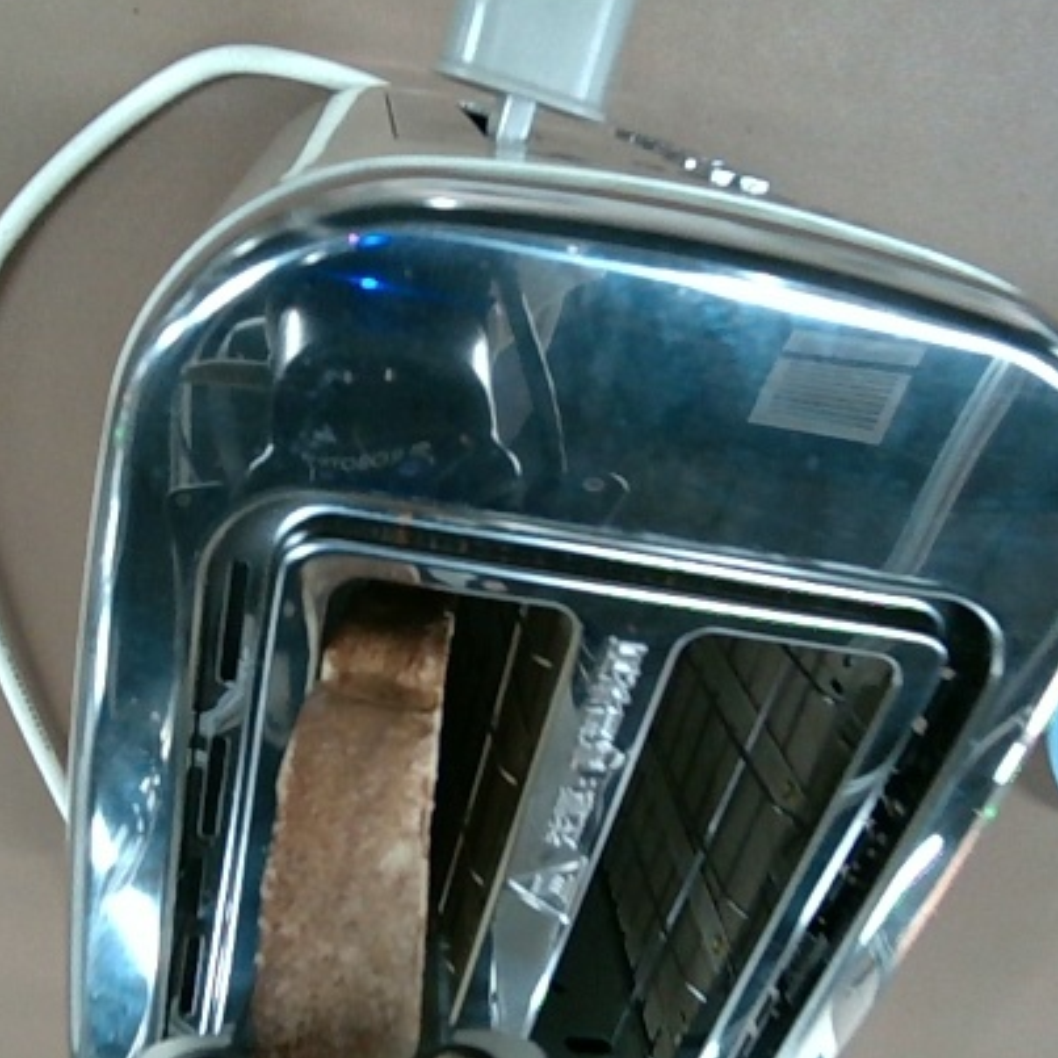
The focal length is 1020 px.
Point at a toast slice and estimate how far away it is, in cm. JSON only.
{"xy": [353, 859], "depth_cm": 12.3}
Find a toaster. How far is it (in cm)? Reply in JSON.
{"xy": [623, 308], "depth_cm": 12.2}
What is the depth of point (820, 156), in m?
0.288
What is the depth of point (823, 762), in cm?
16.8
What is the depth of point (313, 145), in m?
0.166
